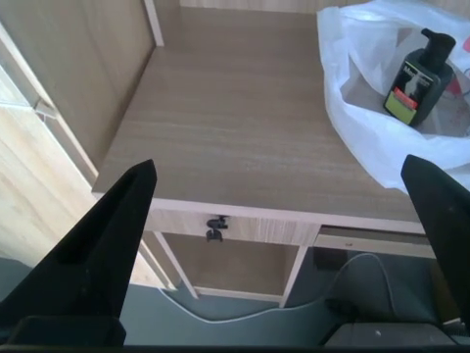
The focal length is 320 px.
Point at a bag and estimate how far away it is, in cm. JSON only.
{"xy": [370, 34], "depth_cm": 45.9}
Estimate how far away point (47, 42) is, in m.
0.349
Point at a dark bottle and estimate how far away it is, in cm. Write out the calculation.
Position in the image: (425, 75)
Opposite edges: (402, 64), (444, 89)
Apparent span = sqrt((444 - 402)^2 + (89 - 64)^2) = 49 px
Real span: about 6.4 cm
Depth = focal length * real span / apparent span = 320 * 6.4 / 49 = 41.8 cm
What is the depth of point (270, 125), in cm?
48.6
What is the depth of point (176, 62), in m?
0.567
